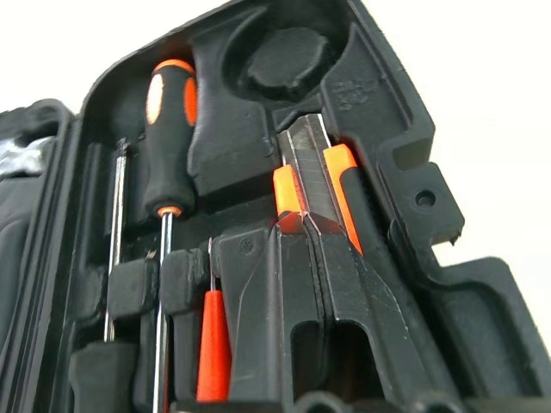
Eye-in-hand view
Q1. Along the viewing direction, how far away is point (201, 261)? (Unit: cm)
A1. 11.1cm

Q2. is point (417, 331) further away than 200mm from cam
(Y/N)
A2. N

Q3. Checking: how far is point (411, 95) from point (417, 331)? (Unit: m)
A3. 0.068m

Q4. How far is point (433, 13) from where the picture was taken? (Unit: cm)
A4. 14.4cm

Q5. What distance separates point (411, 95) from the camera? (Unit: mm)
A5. 101mm

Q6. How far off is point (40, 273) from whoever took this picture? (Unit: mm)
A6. 127mm

